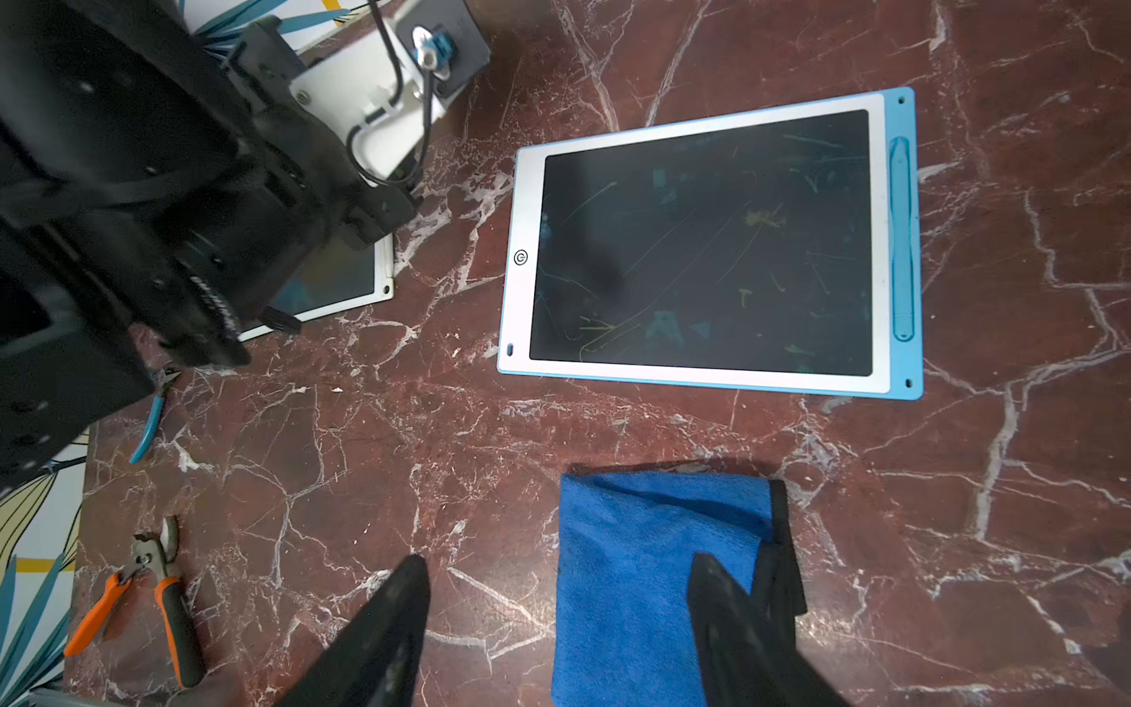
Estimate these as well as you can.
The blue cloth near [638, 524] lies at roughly 26.4 cm from the camera.
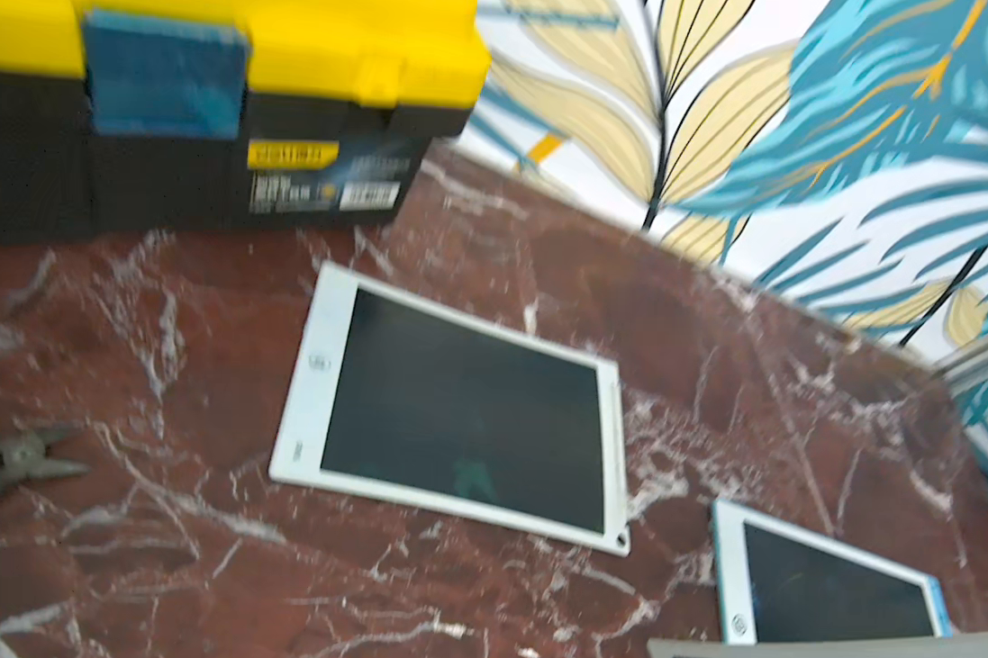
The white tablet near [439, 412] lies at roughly 42.1 cm from the camera.
